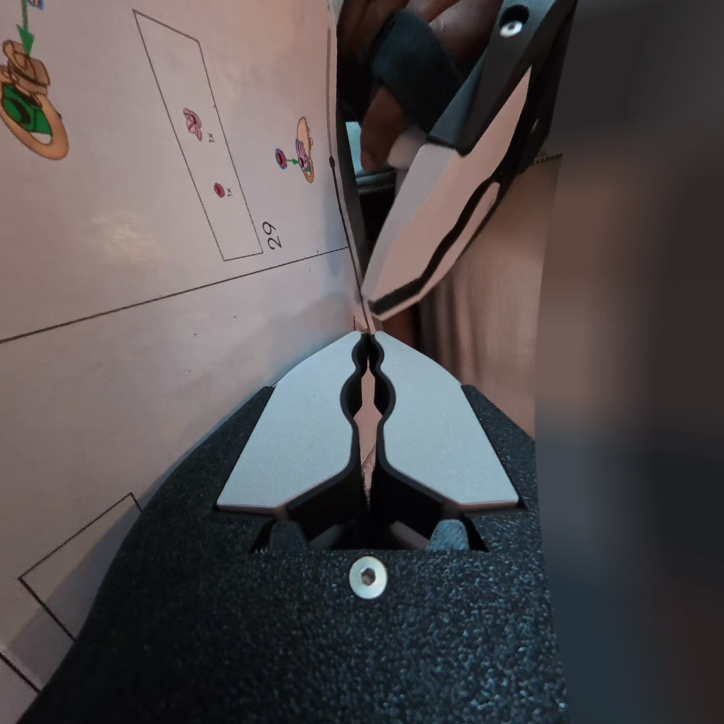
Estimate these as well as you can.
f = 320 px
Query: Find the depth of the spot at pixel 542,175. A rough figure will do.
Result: 21 centimeters
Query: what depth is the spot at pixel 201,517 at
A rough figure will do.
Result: 6 centimeters
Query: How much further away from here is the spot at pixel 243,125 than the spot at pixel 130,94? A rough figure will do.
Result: 3 centimeters
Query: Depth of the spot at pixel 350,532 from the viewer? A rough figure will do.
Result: 14 centimeters
